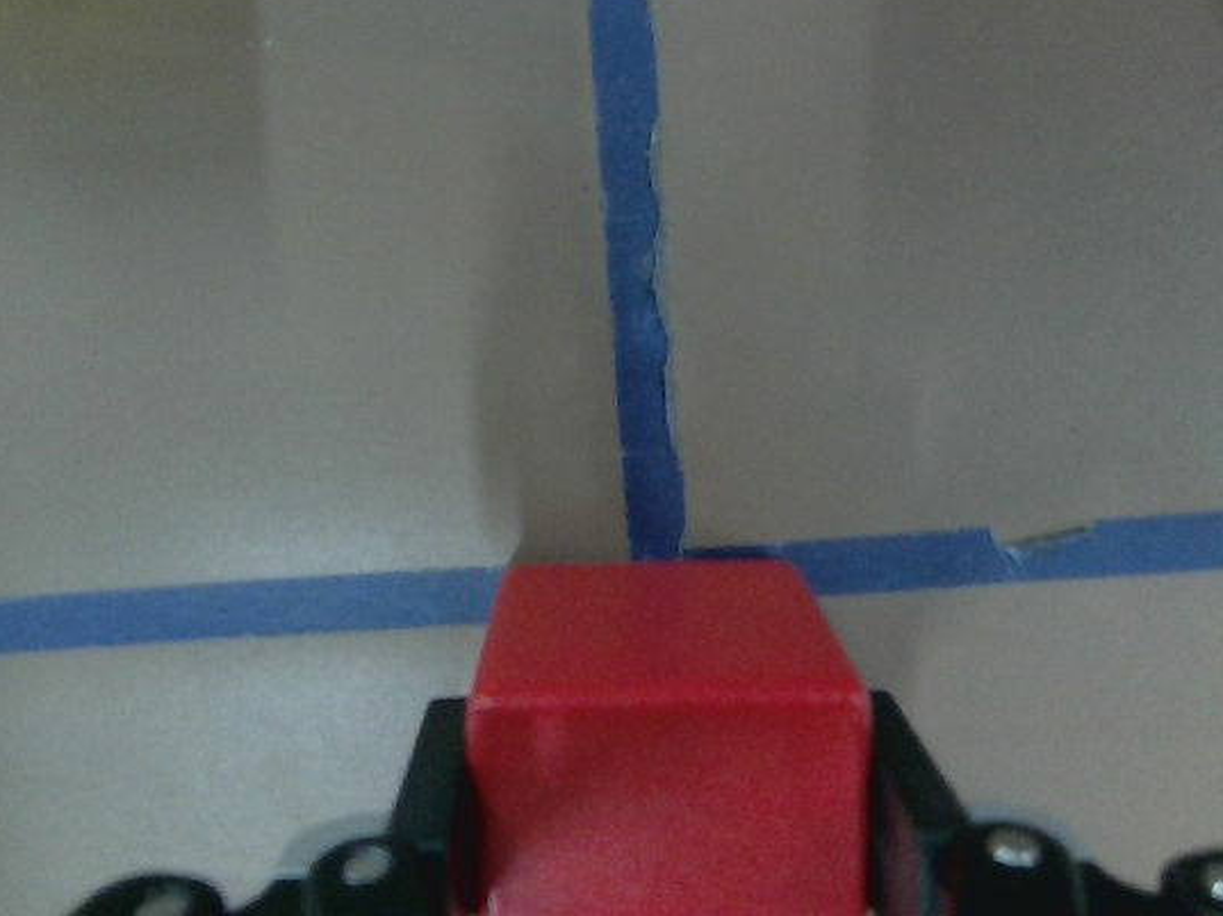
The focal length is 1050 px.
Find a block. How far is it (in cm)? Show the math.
Position in the image: (672, 702)
Edges: (465, 738), (871, 738)
Size in the image = 871 - 465 = 406 px
Real size ≈ 4.8 cm
Distance = focal length · real size / size in the image = 1050 · 4.8 / 406 = 12.4 cm
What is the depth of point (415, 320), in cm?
17.1
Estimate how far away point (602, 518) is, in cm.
17.4
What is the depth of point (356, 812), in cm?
18.3
